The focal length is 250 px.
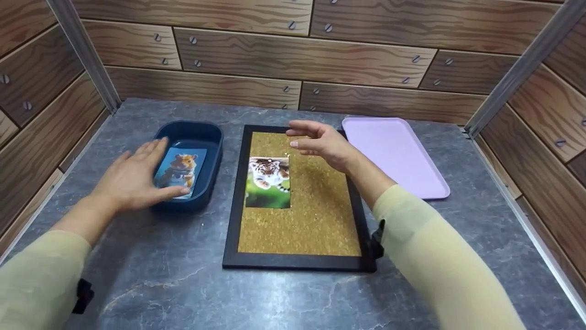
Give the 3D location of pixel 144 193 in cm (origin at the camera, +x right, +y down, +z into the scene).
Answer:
(-23.9, 5.8, 42.8)

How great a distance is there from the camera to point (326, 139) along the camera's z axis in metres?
0.491

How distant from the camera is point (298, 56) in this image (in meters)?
0.685

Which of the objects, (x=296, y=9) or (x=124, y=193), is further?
(x=296, y=9)

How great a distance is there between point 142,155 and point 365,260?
0.485 meters

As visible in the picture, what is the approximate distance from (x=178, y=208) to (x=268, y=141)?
0.948ft

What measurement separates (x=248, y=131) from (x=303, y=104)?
0.711 feet

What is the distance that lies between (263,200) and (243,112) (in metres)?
0.342

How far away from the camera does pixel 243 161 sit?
2.099 ft

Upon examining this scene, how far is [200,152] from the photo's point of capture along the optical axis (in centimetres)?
65.8

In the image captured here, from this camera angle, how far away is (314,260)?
49.7 centimetres

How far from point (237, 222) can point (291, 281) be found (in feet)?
0.527

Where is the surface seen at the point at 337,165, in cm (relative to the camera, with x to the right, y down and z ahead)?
(10.5, 1.1, 48.6)

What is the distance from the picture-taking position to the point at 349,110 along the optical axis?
82.2 cm

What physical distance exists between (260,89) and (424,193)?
54.3 cm

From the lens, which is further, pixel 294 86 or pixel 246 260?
pixel 294 86

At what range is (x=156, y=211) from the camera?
0.542 metres

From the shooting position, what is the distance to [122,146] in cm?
66.8

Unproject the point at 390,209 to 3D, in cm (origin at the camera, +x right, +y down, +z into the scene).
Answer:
(16.8, 7.8, 39.2)

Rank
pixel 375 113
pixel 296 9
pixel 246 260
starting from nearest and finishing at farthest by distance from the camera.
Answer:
pixel 246 260 → pixel 296 9 → pixel 375 113

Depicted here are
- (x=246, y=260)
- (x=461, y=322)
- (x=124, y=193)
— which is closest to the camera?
(x=461, y=322)

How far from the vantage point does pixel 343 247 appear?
1.681 ft

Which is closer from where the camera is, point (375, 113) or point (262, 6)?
point (262, 6)
